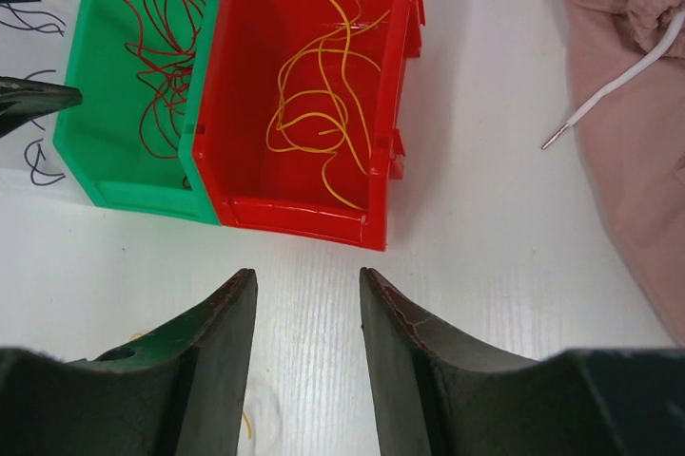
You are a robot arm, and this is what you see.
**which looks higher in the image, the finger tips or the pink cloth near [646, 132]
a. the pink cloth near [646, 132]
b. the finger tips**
a. the pink cloth near [646, 132]

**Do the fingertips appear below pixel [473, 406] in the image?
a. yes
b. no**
b. no

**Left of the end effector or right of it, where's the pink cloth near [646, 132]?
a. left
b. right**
b. right

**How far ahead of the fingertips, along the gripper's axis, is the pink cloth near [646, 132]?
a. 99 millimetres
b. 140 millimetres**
a. 99 millimetres

